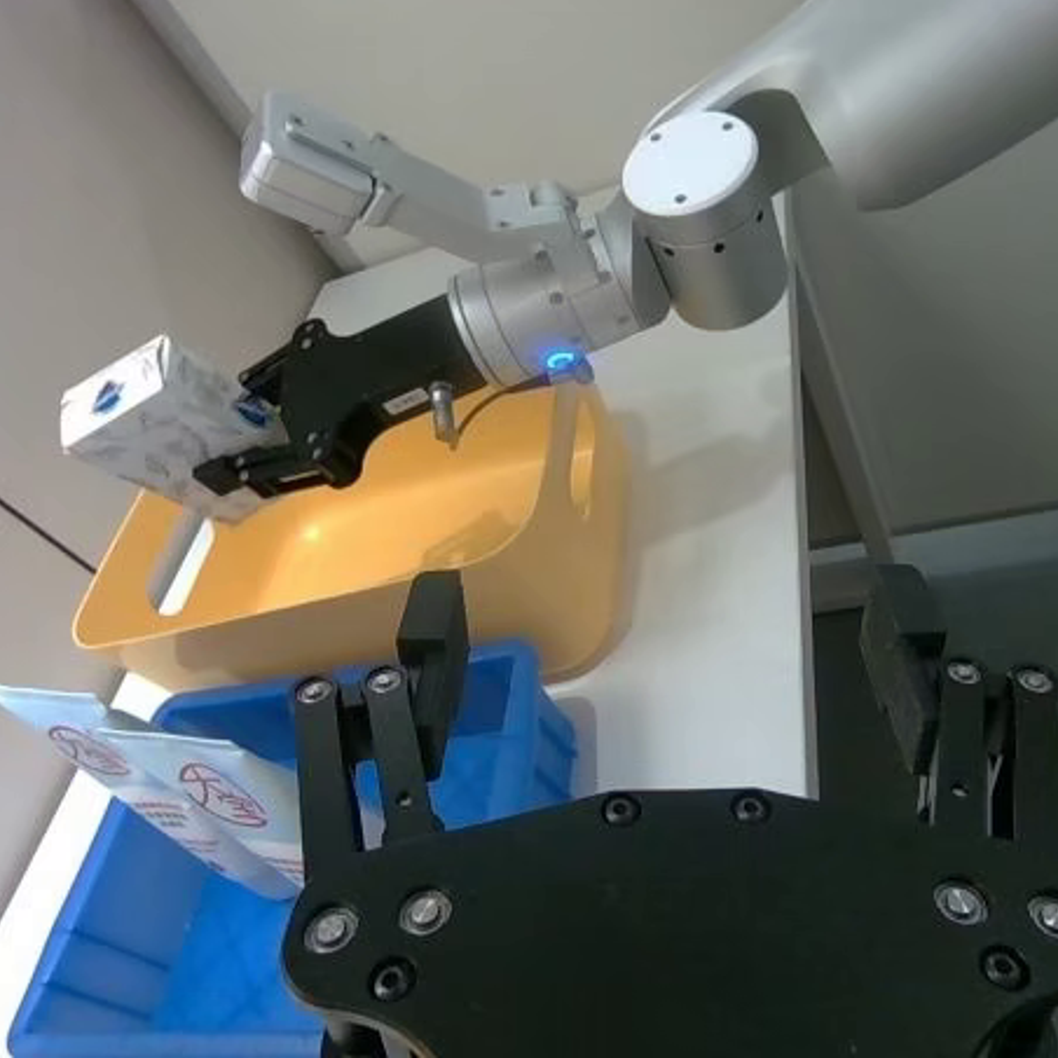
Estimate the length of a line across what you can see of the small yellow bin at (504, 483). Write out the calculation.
Actual span ≈ 29.0 cm
Edges: (112, 545), (623, 529)
Span in the image = √((623 − 112)² + (545 − 529)²) = 511 px
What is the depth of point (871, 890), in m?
0.11
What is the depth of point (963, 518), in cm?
124.0
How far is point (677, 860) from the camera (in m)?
0.11
